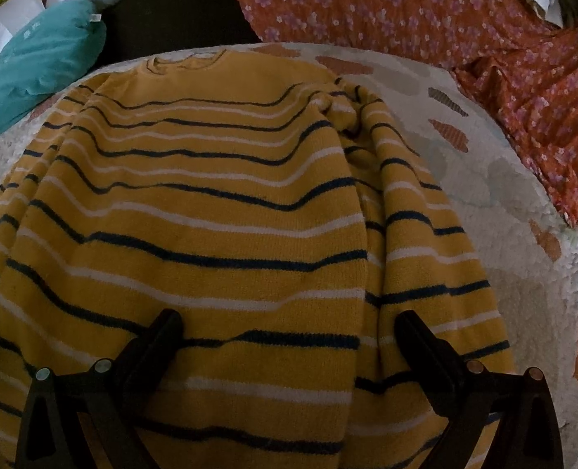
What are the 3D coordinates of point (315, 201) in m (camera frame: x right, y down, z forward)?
(0.014, -0.017, 0.135)

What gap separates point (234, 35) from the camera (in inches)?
15.19

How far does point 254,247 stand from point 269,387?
6.7 centimetres

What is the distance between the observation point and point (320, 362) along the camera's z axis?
8.6 centimetres

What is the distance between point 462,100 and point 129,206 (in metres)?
0.507

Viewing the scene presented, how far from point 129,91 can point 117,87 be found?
2.9cm

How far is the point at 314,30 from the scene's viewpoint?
1.254 feet

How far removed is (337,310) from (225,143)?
14.0 cm

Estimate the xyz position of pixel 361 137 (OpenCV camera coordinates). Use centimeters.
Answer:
(5.6, -7.5, 18.1)

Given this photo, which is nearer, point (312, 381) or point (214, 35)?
point (312, 381)

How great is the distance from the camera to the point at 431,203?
0.157 m

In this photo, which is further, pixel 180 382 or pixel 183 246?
pixel 183 246

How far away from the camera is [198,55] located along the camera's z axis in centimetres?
32.5

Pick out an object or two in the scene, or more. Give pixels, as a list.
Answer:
- orange floral cloth (480, 45)

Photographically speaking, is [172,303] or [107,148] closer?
[172,303]

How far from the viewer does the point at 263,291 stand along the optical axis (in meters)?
0.111

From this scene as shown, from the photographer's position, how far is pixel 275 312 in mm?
103

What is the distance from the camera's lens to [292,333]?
0.094 meters
